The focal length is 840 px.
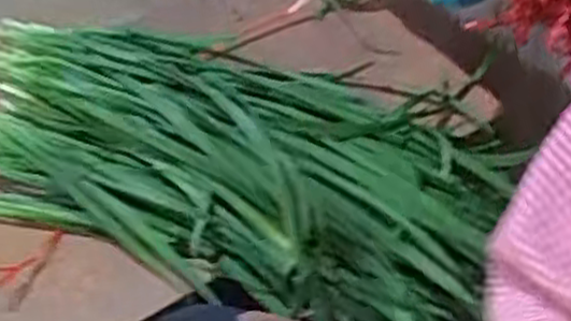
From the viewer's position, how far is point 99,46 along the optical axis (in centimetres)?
69.1

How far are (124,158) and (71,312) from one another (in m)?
0.12

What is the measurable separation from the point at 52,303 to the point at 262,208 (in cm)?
16.4

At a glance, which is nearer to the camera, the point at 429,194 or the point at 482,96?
the point at 429,194

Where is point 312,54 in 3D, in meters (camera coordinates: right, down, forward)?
(0.026, -0.101, 0.805)

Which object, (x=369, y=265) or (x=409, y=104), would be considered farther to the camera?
(x=409, y=104)

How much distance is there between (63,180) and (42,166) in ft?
0.07

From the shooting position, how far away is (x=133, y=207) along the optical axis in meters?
0.63

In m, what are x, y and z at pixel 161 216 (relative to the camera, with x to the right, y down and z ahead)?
(-0.091, 0.041, 0.629)

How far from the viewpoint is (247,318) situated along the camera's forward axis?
0.47 meters

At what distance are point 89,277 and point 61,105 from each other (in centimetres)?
13.9

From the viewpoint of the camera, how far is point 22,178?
662 millimetres

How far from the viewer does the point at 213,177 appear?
0.63 metres

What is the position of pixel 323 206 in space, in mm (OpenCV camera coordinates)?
(27, 33, 595)

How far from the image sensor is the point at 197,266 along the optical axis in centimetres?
62.0

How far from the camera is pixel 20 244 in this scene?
64.2 centimetres

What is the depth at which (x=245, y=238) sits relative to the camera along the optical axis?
2.022ft

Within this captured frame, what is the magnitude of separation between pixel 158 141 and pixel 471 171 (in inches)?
9.35

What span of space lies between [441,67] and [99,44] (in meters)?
0.29

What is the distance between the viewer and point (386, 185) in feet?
2.03
